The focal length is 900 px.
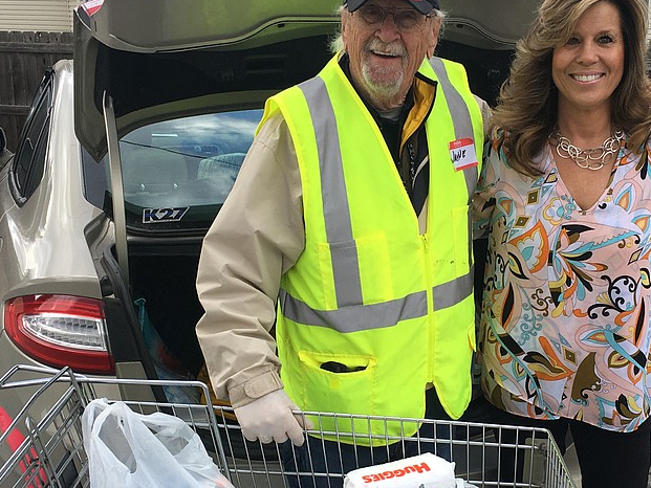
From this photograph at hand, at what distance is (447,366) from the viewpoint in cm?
214

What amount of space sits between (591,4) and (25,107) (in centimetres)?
956

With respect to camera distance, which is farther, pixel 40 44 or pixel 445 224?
pixel 40 44

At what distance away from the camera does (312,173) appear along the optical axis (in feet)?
6.60

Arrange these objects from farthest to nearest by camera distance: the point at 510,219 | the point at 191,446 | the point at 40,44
the point at 40,44, the point at 510,219, the point at 191,446

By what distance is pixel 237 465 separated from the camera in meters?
2.23

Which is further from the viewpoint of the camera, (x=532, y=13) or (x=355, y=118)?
(x=532, y=13)

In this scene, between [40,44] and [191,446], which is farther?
[40,44]

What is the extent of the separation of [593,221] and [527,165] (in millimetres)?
216

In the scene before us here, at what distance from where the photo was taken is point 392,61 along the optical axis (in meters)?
2.08

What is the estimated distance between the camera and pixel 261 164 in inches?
79.7

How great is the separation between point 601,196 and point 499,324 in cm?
42

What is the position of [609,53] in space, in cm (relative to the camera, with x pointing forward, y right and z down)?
(218, 69, -46)

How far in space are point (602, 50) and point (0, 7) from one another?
22936 millimetres

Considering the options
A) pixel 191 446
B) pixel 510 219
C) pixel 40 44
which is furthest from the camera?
pixel 40 44

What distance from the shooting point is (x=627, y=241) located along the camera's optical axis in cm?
214

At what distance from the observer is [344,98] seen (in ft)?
6.85

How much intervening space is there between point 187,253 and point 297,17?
88 centimetres

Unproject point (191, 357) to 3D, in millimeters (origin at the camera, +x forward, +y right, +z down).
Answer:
(3085, -460, 392)

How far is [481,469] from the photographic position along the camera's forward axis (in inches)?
88.5

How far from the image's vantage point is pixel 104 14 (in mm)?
2218

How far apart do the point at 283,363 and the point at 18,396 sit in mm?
947

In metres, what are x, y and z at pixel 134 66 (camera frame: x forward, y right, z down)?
(2.75, -0.57, -0.52)
